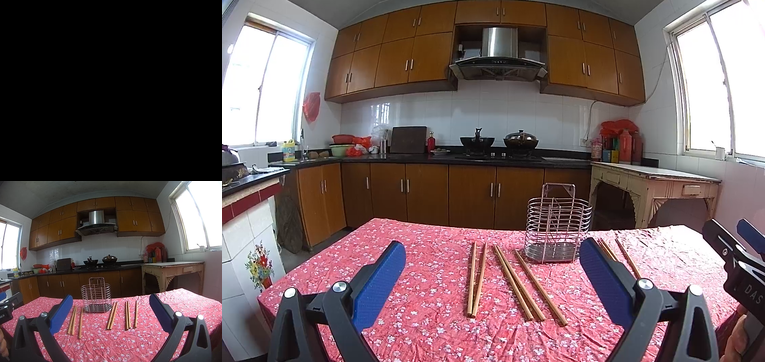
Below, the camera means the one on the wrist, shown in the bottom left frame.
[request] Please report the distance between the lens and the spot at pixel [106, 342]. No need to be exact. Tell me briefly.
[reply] Somewhere near 9 inches.
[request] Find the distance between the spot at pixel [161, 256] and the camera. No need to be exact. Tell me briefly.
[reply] Depth: 70 inches.
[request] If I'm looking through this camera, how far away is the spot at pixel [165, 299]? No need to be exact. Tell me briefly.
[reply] It's roughly 19 inches from the lens.
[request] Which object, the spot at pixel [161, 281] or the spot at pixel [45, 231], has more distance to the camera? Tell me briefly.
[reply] The spot at pixel [45, 231] is further away.
